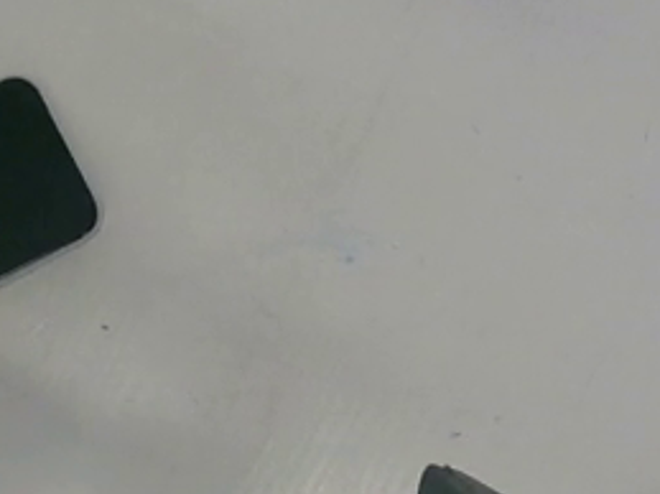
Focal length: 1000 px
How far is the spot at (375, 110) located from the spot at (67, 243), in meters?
approximately 0.128 meters
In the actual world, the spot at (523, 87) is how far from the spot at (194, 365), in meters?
approximately 0.165 meters
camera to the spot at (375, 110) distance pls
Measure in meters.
approximately 0.398 meters
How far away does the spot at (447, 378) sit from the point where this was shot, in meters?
approximately 0.384 meters
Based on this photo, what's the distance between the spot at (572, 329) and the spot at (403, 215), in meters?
approximately 0.077 meters
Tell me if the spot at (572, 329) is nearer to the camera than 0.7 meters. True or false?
true
